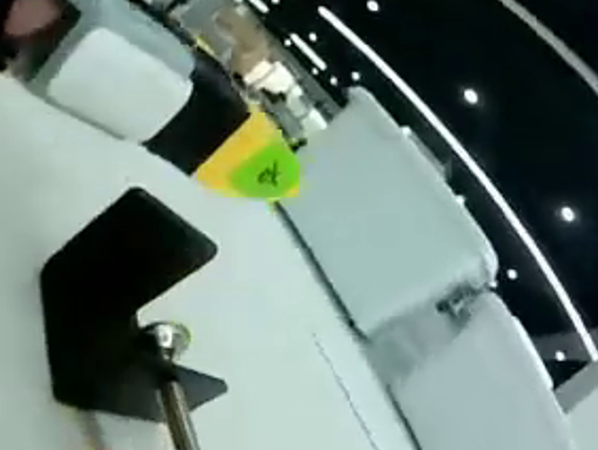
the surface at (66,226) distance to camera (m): 0.2
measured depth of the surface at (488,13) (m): 3.2
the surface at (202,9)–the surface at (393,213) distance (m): 2.9
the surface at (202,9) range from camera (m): 3.1
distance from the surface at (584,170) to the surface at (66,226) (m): 4.1
